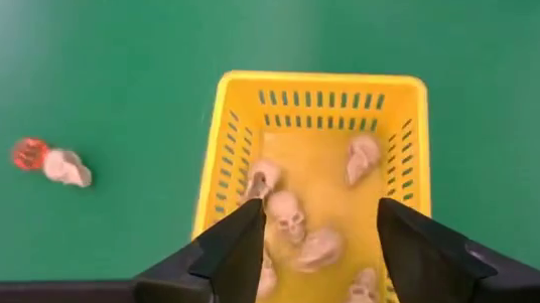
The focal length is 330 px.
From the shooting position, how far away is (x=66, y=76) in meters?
0.266

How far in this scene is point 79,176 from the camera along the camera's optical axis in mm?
218

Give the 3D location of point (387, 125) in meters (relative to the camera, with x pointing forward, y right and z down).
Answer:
(0.196, 0.072, -0.016)

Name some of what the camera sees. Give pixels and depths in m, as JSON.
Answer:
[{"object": "yellow tray", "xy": [408, 176], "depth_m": 0.165}]

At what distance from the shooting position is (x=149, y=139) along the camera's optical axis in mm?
239

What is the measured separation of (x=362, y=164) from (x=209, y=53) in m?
0.146

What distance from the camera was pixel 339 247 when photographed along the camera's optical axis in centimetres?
18.3

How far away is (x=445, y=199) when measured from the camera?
0.649 ft

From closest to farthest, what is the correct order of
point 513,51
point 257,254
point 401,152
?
1. point 257,254
2. point 401,152
3. point 513,51

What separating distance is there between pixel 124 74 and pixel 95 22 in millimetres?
61

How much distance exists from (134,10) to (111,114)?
9.4 cm

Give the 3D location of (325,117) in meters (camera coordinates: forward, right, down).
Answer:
(0.197, 0.034, -0.021)

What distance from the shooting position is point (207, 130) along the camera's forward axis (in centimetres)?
23.3

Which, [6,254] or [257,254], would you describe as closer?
[257,254]

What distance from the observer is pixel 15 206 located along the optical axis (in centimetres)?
22.7

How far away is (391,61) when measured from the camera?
23.1 cm

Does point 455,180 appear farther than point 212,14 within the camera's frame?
No

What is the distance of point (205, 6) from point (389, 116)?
177mm
